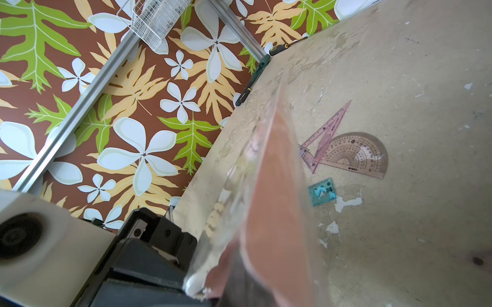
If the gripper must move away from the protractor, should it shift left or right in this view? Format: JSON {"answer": "left"}
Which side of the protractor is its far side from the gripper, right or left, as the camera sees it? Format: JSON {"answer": "right"}
